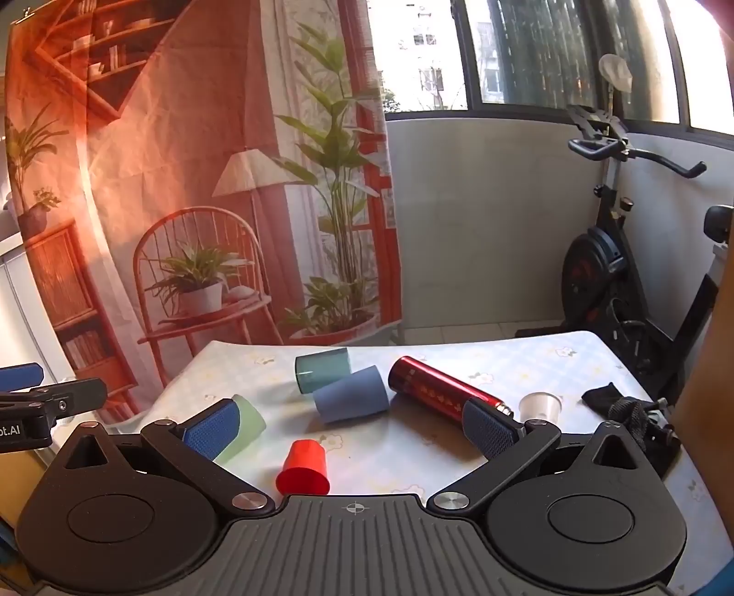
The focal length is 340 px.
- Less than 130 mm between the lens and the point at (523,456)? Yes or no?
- yes
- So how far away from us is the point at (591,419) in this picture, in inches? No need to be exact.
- 17 in
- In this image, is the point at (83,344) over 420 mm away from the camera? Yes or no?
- yes
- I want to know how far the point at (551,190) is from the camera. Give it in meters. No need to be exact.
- 1.30 m
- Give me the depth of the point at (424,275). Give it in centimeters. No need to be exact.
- 159 cm
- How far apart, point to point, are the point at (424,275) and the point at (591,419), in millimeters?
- 1222 mm
